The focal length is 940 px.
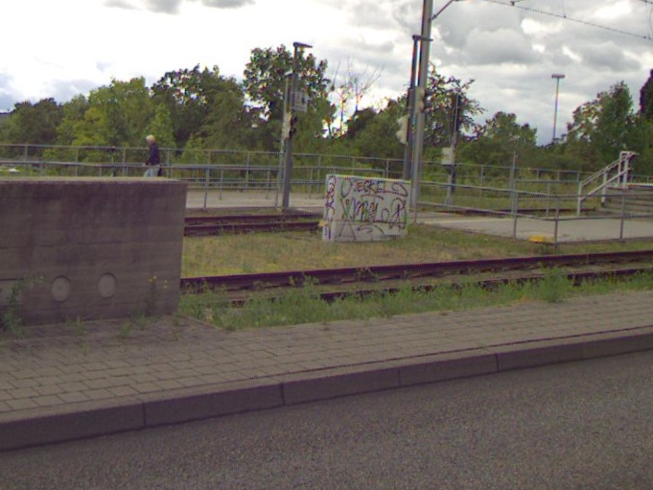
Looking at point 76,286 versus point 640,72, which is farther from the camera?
point 640,72

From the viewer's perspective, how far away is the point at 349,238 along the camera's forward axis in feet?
60.8

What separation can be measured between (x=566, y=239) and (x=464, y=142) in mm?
46492

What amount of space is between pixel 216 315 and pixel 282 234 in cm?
1074

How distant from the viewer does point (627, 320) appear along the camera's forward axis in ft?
28.7

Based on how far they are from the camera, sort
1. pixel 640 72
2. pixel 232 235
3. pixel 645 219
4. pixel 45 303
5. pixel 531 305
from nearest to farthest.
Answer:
pixel 45 303
pixel 531 305
pixel 232 235
pixel 645 219
pixel 640 72

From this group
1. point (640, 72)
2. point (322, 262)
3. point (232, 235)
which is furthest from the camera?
point (640, 72)

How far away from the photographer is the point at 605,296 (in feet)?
32.1

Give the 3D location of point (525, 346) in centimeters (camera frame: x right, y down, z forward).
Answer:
(144, 71, 762)

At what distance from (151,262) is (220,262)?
22.7 feet

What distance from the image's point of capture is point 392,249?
17.7 m

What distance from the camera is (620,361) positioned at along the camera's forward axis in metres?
7.82

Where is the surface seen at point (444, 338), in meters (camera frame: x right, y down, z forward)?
(0.82, 0.64, 7.34)

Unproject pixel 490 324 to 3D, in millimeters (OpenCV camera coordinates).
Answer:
(1240, 585, 7939)

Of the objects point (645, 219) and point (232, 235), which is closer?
point (232, 235)

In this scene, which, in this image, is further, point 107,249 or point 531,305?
point 531,305

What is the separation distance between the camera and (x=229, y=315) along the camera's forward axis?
25.8 ft

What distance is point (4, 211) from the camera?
6.44m

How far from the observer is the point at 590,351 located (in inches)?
316

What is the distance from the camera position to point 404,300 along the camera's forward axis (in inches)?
398

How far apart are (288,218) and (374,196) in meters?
2.03

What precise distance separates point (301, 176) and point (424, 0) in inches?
331

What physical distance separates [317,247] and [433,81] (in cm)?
6500
